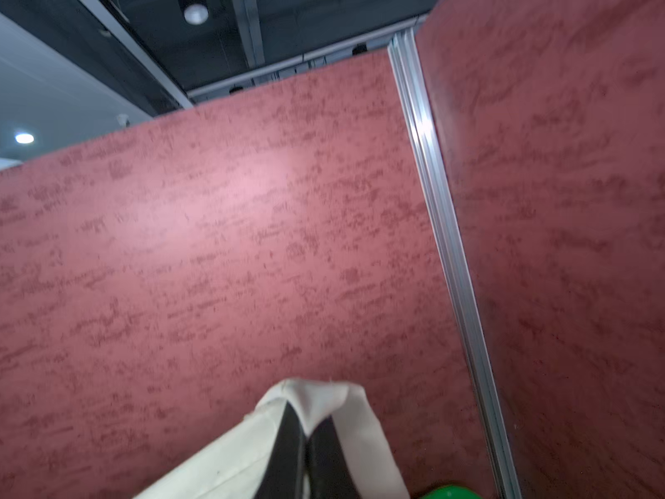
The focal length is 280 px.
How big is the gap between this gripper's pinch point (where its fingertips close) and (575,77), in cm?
38.6

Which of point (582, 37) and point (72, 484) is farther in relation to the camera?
point (72, 484)

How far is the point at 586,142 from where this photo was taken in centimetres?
31.4

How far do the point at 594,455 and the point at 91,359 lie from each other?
82.1cm

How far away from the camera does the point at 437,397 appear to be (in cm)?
65.2

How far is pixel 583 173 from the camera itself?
12.87 inches

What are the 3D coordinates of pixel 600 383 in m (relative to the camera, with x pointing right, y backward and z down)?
(0.328, -0.391, 0.155)

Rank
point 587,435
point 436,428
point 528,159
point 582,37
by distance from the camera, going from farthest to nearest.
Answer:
point 436,428 > point 587,435 > point 528,159 > point 582,37

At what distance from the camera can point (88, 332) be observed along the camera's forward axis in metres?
0.48

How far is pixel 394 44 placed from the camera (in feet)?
1.76

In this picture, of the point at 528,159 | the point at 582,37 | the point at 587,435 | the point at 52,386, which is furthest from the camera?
the point at 52,386

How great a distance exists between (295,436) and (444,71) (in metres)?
0.54

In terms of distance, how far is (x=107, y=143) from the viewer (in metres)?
0.45

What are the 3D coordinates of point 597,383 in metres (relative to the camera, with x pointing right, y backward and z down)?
(0.327, -0.395, 0.156)

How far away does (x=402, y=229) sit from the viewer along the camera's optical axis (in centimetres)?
58.9

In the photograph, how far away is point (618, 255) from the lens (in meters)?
0.32

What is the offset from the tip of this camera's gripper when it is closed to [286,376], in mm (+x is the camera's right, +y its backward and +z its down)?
(-86, -475, 193)

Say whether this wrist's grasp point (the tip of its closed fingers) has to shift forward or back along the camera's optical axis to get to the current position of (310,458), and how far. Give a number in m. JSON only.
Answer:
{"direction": "back", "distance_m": 0.027}

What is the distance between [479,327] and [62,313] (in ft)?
2.65

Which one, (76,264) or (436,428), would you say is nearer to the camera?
(76,264)

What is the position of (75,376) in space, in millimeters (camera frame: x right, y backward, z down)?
(-494, -486, 228)

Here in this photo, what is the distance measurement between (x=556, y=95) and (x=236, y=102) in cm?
45.2

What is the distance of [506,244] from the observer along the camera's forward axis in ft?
1.52

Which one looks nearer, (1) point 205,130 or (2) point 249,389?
(1) point 205,130

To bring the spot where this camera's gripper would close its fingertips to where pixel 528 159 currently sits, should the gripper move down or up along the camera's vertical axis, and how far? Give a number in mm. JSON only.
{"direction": "up", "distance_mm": 156}

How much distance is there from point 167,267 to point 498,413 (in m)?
0.73

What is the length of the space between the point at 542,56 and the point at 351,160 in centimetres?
29.5
